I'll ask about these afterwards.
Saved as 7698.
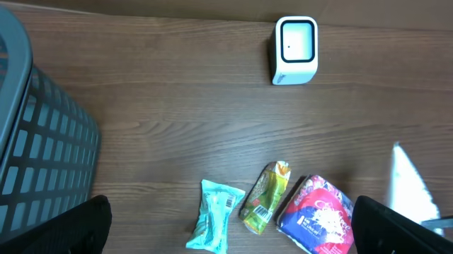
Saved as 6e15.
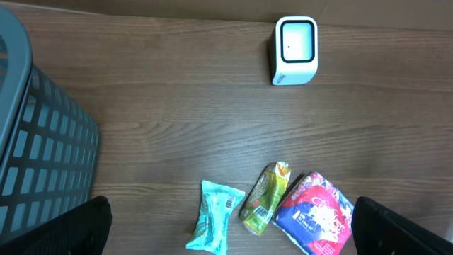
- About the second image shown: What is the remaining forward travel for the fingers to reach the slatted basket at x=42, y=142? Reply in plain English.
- The axial distance from the jaws to the slatted basket at x=42, y=142 is 157 mm.
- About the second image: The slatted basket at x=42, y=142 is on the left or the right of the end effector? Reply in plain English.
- Aligning the TCP with the slatted basket at x=42, y=142 requires a shift to the left.
